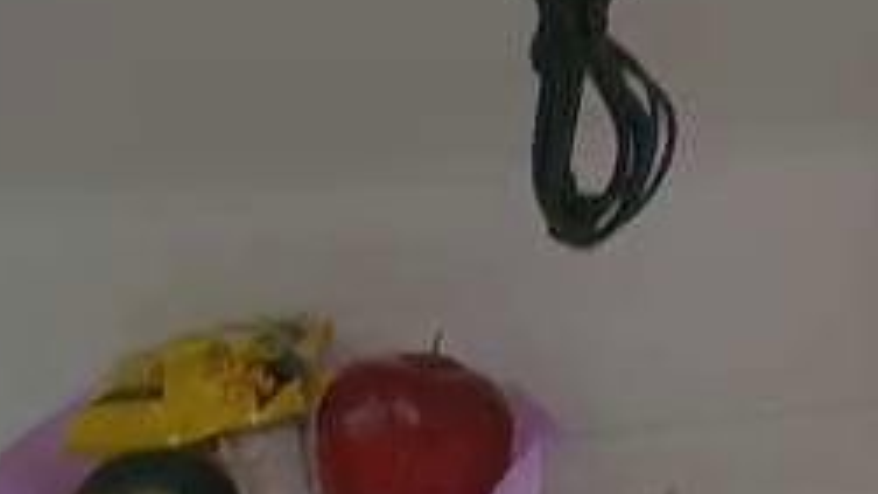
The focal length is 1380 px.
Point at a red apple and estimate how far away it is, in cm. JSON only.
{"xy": [418, 432], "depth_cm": 51.2}
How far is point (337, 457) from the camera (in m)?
0.517
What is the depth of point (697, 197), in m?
0.656
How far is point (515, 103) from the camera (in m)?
0.625
